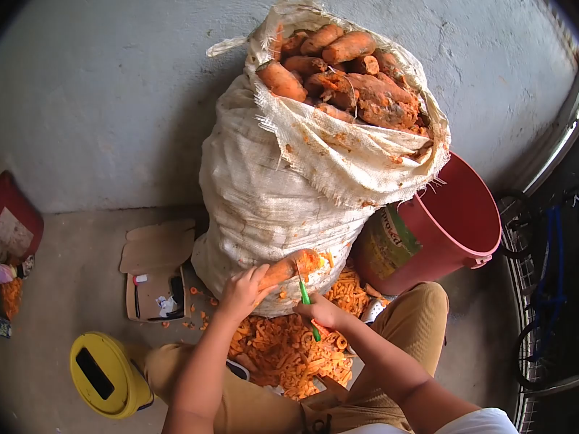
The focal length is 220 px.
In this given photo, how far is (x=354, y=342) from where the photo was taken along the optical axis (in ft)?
1.117

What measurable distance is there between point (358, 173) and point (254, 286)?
0.826 feet

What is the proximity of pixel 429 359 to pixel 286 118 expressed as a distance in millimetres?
523

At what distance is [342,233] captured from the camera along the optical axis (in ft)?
1.752

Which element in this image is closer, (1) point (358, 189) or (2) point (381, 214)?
(1) point (358, 189)

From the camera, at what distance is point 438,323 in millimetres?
362

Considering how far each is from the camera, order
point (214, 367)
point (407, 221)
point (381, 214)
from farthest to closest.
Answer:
point (381, 214) > point (407, 221) > point (214, 367)

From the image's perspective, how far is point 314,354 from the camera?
67.2 centimetres

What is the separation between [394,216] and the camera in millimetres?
613

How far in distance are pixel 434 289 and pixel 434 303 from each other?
35 mm

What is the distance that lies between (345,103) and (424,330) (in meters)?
0.458

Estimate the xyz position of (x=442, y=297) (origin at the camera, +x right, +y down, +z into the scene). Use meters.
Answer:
(0.347, 0.179, 0.394)

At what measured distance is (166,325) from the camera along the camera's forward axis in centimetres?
67.8

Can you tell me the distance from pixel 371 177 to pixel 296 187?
0.406 ft

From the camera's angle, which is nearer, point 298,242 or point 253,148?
point 253,148

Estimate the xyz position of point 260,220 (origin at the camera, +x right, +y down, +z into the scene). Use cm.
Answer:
(-5.2, 0.6, 40.2)

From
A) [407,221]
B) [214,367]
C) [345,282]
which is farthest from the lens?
[345,282]

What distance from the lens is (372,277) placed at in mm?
838

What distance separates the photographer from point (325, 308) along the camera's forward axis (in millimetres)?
376

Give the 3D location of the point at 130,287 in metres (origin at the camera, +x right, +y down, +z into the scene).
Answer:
(-0.616, 0.269, 0.669)

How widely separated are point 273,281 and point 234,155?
0.234 meters

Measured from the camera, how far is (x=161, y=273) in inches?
30.25
